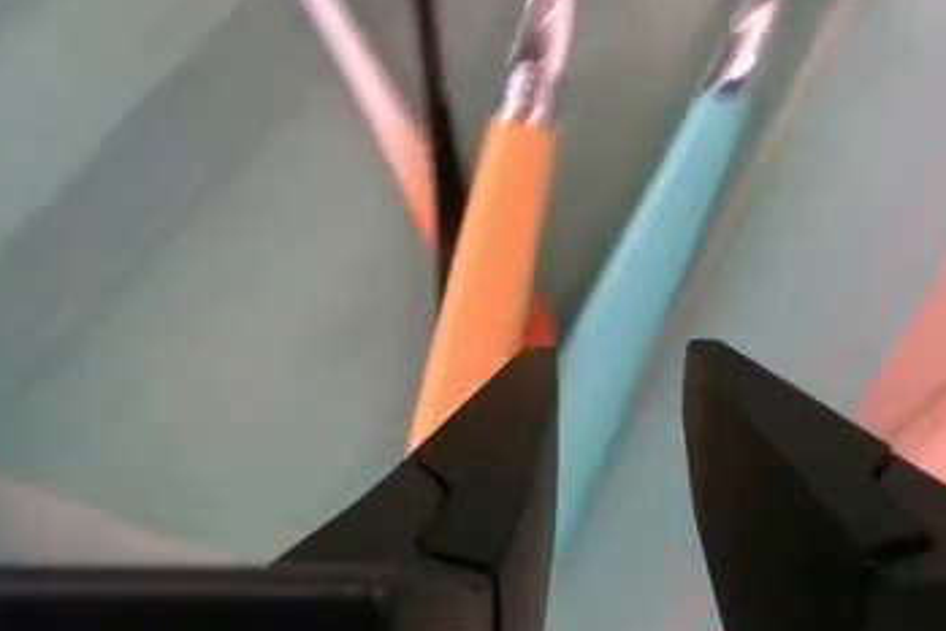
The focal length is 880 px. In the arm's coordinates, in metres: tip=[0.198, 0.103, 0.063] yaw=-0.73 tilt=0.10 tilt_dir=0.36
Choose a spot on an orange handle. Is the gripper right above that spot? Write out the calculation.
Orange handle: at (494, 231)
Where the gripper would land: (573, 223)
Gap right in the image ≈ -0.016 m
Gap up in the image ≈ 0.003 m
Image right, in the arm's axes = (cos(yaw), sin(yaw)) = (cos(-0.73), sin(-0.73)) = (0.745, -0.667)
Image up, in the arm's axes = (-sin(yaw), cos(yaw)) = (0.667, 0.745)
Move = gap right * image right + gap up * image up = -0.016 * (0.745, -0.667) + 0.003 * (0.667, 0.745) = (-0.010, 0.013) m
Target = tip + move = (0.198, 0.103) + (-0.010, 0.013) = (0.188, 0.116) m
Distance to move = sqrt((-0.010)^2 + 0.013^2) = 0.016 m
Lined up (within 0.02 m)? 0.016 < 0.02, so yes
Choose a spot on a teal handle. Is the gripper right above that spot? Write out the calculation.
Teal handle: at (668, 199)
Where the gripper would land: (573, 223)
Gap right in the image ≈ 0.018 m
Gap up in the image ≈ 0.007 m
Image right, in the arm's axes = (cos(yaw), sin(yaw)) = (cos(-0.73), sin(-0.73)) = (0.745, -0.667)
Image up, in the arm's axes = (-sin(yaw), cos(yaw)) = (0.667, 0.745)
Move = gap right * image right + gap up * image up = 0.018 * (0.745, -0.667) + 0.007 * (0.667, 0.745) = (0.018, -0.007) m
Target = tip + move = (0.198, 0.103) + (0.018, -0.007) = (0.216, 0.096) m
Distance to move = sqrt(0.018^2 + (-0.007)^2) = 0.019 m
Lined up (within 0.02 m)? 0.019 < 0.02, so yes
